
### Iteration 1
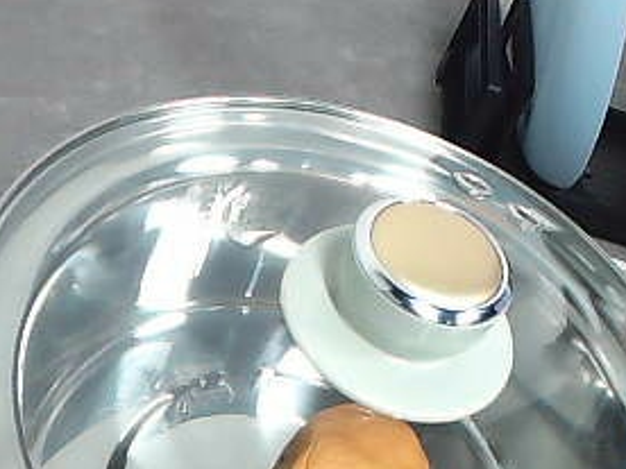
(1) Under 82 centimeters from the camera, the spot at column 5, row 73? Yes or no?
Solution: yes
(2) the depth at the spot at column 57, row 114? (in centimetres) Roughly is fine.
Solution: 56 centimeters

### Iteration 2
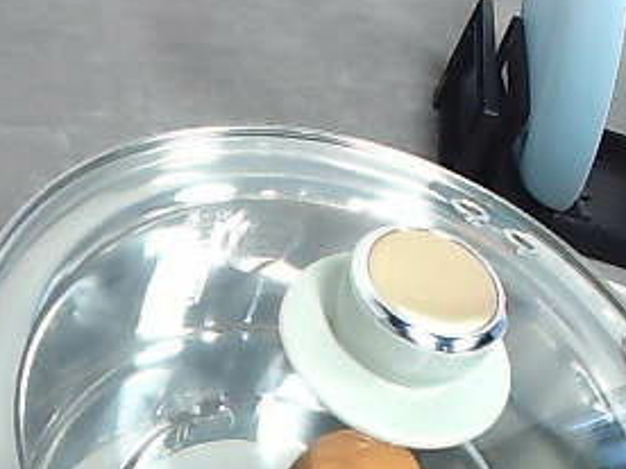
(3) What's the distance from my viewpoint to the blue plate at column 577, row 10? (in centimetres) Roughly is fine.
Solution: 52 centimeters
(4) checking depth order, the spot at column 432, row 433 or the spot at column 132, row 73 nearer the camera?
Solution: the spot at column 432, row 433
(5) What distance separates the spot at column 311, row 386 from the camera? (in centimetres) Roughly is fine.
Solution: 28 centimeters

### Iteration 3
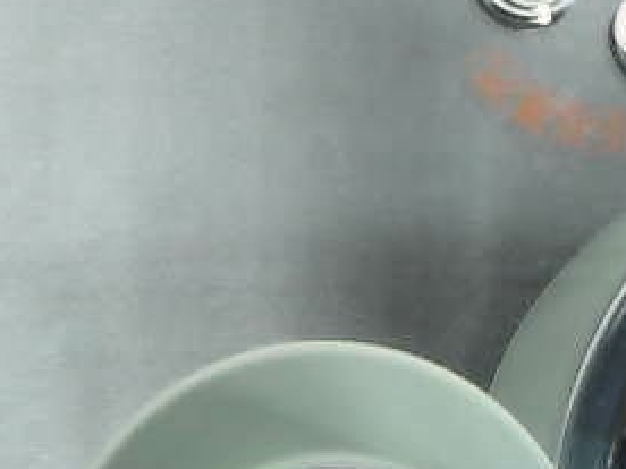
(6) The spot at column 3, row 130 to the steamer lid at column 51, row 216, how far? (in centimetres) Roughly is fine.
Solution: 4 centimeters
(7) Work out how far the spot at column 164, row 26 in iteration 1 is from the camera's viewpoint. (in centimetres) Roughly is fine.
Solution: 65 centimeters
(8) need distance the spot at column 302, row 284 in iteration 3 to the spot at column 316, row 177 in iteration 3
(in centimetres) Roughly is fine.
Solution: 4 centimeters
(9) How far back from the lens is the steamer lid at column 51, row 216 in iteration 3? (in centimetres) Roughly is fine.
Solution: 41 centimeters
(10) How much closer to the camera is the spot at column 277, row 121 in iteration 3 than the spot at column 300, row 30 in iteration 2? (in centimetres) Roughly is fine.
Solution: 30 centimeters
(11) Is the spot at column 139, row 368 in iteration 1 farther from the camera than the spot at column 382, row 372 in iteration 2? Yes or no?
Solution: yes
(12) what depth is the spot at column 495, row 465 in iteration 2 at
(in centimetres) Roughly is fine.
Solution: 42 centimeters
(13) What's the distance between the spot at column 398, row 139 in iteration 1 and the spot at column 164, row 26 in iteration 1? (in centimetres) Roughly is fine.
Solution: 29 centimeters
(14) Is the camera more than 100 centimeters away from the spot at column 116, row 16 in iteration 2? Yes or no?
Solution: no
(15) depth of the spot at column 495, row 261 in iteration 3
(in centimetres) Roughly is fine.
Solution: 40 centimeters
